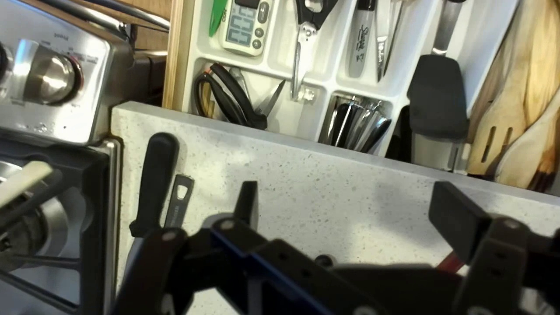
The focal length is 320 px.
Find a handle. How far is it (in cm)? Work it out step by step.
Position in the image: (162, 151)
Endpoints: (140, 182), (168, 188)
Size in the image = √((168 - 140)² + (188 - 182)²) = 29 px
Physical size ≈ 3.2 cm
Depth = focal length × physical size / size in the image = 320 × 3.2 / 29 = 35.3 cm
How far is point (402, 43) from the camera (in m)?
0.420
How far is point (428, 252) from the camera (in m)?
0.384
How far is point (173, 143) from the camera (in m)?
0.345
